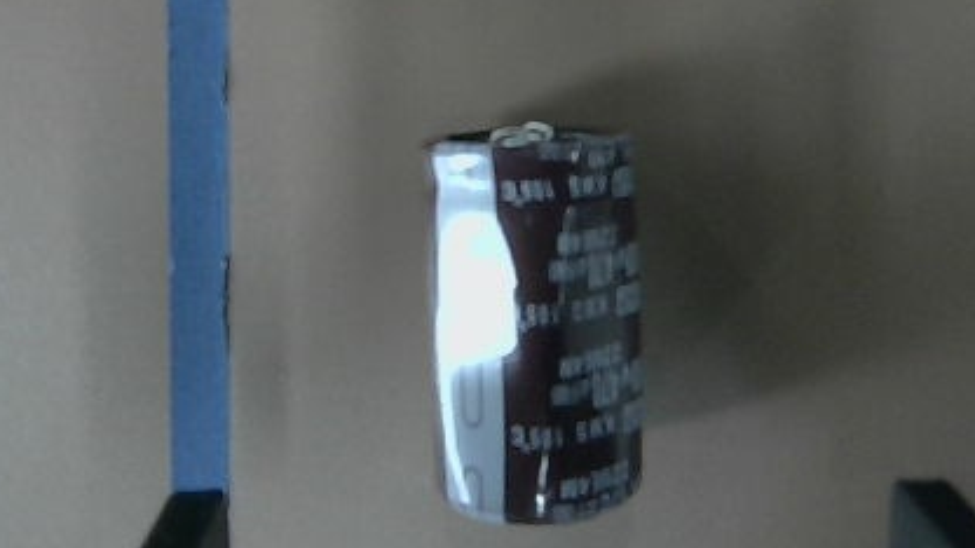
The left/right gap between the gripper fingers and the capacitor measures 0.3 cm left.
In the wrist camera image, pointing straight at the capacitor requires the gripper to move up.
